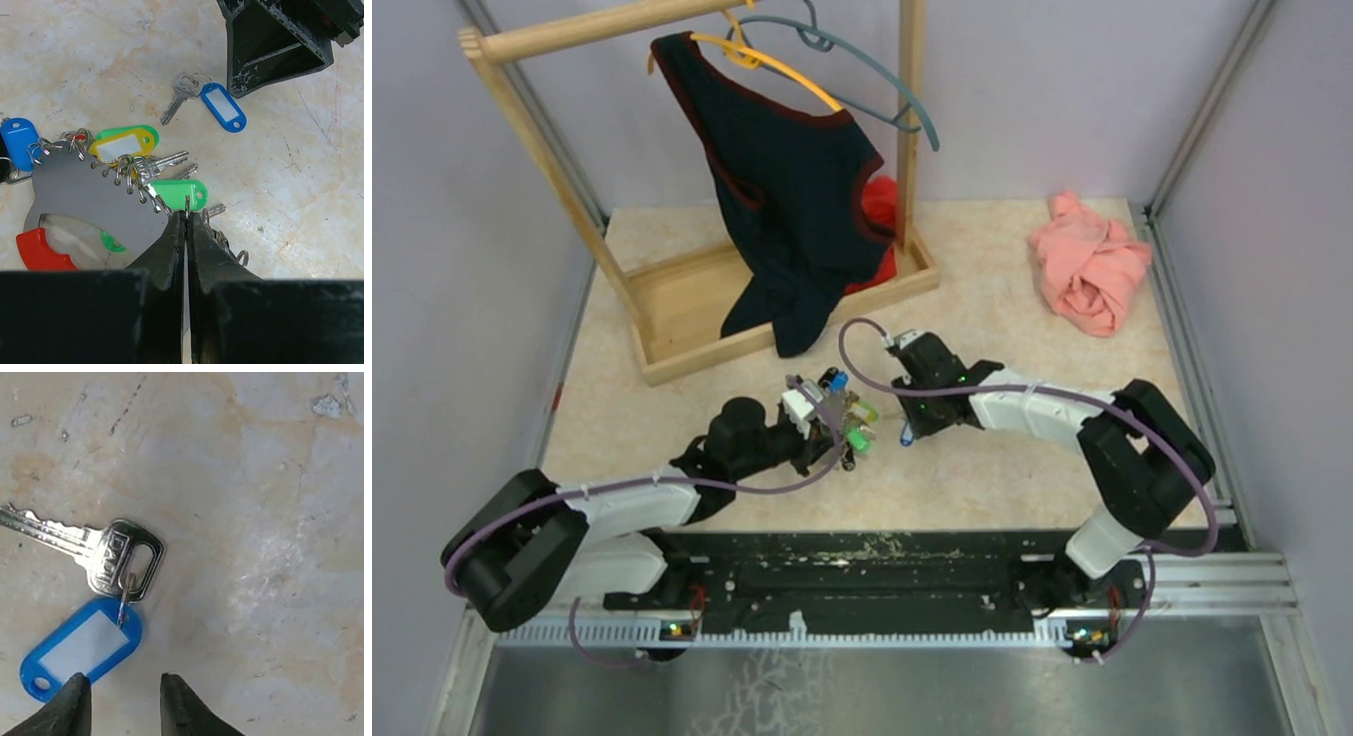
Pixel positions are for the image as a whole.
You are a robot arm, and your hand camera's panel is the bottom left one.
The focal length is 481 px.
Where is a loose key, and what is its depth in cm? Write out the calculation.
Pixel: (78, 543)
Opposite edges: (6, 504), (152, 577)
Apparent size = √((152 − 6)² + (577 − 504)²) = 163 px
Actual size ≈ 5.0 cm
Depth = focal length × actual size ÷ apparent size = 481 × 5.0 ÷ 163 = 14.8 cm
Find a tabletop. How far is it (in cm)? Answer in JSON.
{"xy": [338, 503], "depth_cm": 14.0}
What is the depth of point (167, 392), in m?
0.132
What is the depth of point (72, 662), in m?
0.164
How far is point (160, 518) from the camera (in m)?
0.145
